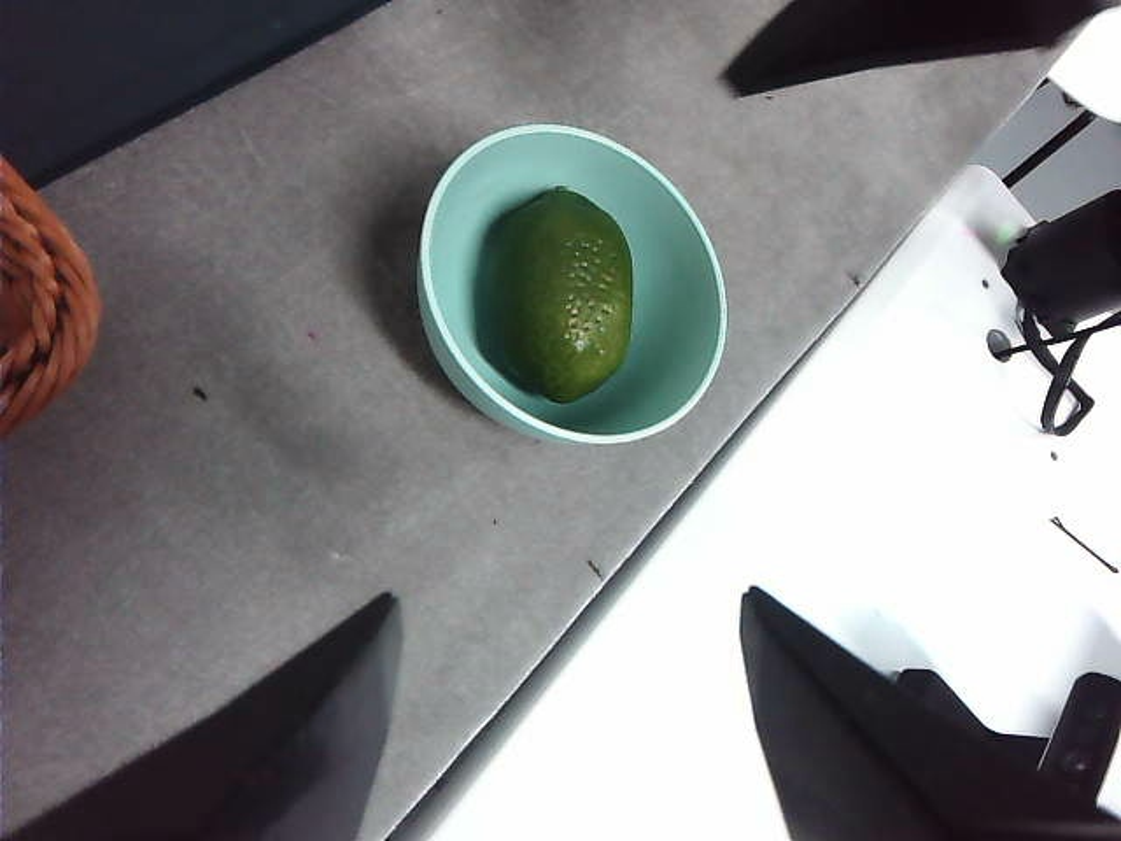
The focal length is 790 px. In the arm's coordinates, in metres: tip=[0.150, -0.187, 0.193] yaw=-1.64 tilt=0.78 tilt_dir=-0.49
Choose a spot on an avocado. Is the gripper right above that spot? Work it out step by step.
Avocado: pixel (557, 291)
Going straight down, the gripper lands at: (387, 662)
Error right in the picture ≈ 0.041 m
Error up in the picture ≈ 0.125 m
Picture right, in the arm's axes = (cos(yaw), sin(yaw)) = (cos(-1.64), sin(-1.64)) = (-0.069, -0.998)
Picture up, in the arm's axes = (-sin(yaw), cos(yaw)) = (0.998, -0.069)
Move = error right × picture right + error up × picture up = 0.041 × (-0.069, -0.998) + 0.125 × (0.998, -0.069) = (0.122, -0.050) m
Goal = tip + move = (0.150, -0.187) + (0.122, -0.050) = (0.272, -0.237) m
Distance to move = √(0.122² + (-0.050)²) = 0.132 m
Lined up (within 0.02 m)? 0.132 ≥ 0.02, so no
